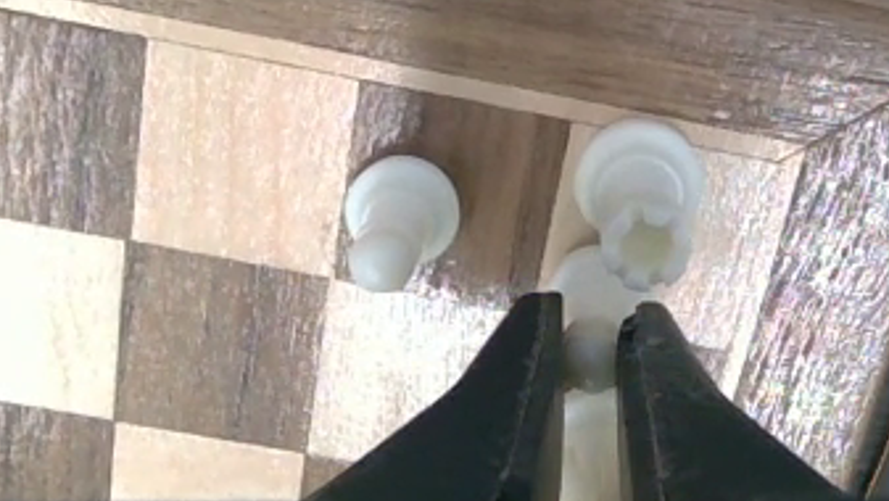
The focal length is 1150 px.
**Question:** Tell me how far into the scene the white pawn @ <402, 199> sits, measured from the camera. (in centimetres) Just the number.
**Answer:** 15.7

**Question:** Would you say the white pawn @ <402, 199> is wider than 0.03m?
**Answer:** No

